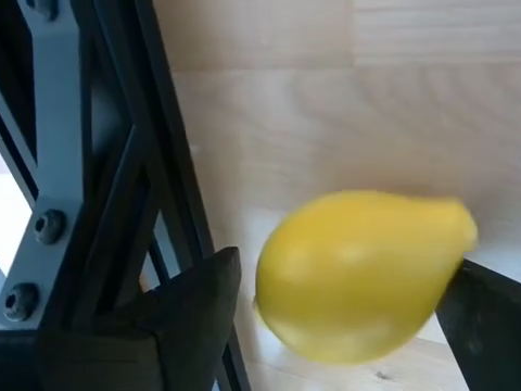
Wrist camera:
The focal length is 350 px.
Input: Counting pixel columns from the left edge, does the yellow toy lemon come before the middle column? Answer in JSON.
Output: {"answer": "no"}
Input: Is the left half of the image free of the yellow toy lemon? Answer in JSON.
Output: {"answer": "yes"}
